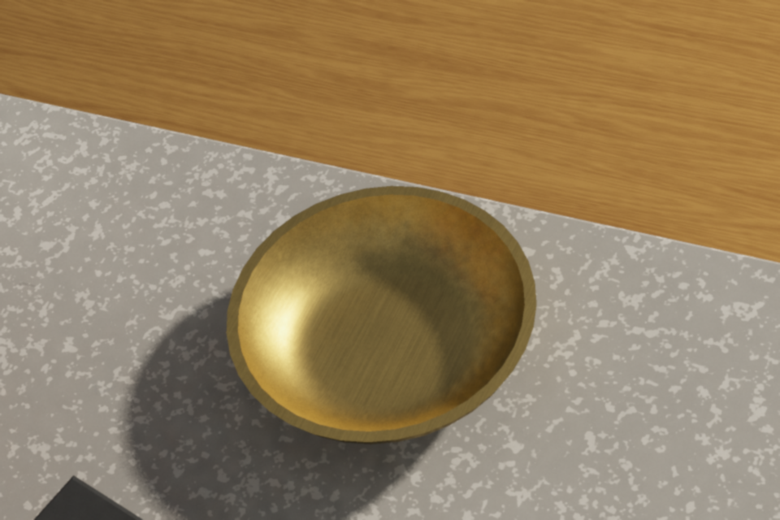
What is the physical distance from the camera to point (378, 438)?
469 millimetres

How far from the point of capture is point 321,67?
5.528 ft

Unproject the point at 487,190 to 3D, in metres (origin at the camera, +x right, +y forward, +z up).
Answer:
(0.079, 1.578, 0.056)

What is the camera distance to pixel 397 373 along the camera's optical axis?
497mm

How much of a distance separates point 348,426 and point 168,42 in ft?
4.195

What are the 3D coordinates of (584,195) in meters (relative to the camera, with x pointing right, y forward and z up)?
(0.156, 1.562, 0.052)

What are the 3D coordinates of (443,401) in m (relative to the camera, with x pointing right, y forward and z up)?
(0.013, 0.489, -0.036)

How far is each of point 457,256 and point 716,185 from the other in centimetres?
106.8

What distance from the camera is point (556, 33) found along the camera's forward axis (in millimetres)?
1671

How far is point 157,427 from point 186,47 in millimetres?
1246

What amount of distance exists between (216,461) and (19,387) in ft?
0.199

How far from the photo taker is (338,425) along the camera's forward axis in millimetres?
484

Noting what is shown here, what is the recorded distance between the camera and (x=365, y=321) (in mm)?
509

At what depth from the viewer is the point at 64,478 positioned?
497mm

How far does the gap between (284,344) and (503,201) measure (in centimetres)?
107.4

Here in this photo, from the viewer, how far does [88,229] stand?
21.47 inches

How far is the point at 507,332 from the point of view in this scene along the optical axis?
0.492 metres

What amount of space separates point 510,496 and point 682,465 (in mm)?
43
